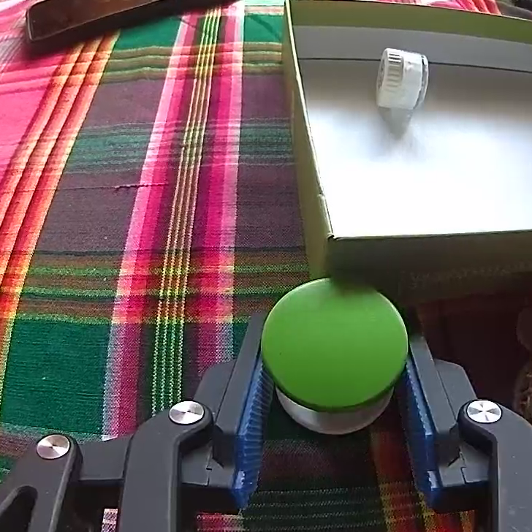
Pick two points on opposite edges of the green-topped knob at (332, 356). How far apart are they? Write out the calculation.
True span ≈ 3.2 cm
Edge pixels: (261, 341), (400, 372)
Span in the image = √((400 - 261)² + (372 - 341)²) = 142 px
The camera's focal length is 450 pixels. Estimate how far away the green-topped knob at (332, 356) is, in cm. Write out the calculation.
Depth = focal length · true span / span in the image = 450 · 3.2 / 142 = 10.1 cm
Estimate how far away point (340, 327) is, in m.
0.10
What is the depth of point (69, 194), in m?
0.16
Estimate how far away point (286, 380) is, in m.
0.09
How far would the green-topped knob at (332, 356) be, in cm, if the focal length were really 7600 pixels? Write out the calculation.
Depth = focal length · true span / span in the image = 7600 · 3.2 / 142 = 171.3 cm
